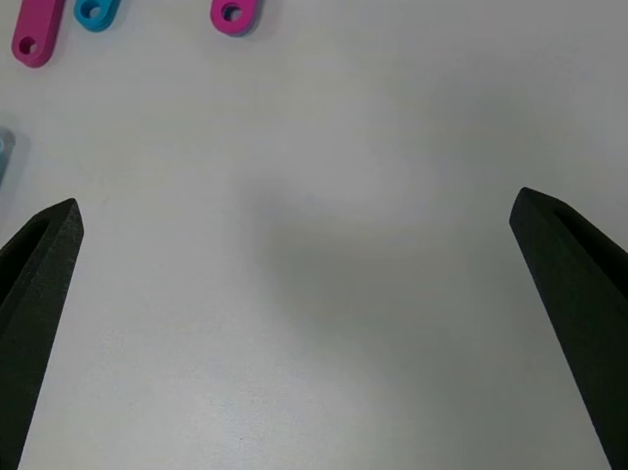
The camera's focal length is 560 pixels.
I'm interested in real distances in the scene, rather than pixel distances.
<question>Distance, the spot at pixel <149, 280> to the spot at pixel <186, 121>?</question>
<answer>7.5 cm</answer>
<question>depth from camera for the spot at pixel <539, 135></question>
<answer>24.7 cm</answer>
<question>Distance from the spot at pixel <539, 135> to the spot at pixel <278, 154>?</question>
<answer>11.1 cm</answer>
<question>How far does the spot at pixel <582, 52> lie from the point of view of this shot?</question>
<answer>25.2 cm</answer>
<question>Tell me the distance from the viewpoint to the spot at pixel <283, 262>.</question>
<answer>24.3 cm</answer>
<question>Tell me how far into the scene the spot at pixel <209, 382> sits, measured from the camera.</question>
<answer>23.7 cm</answer>
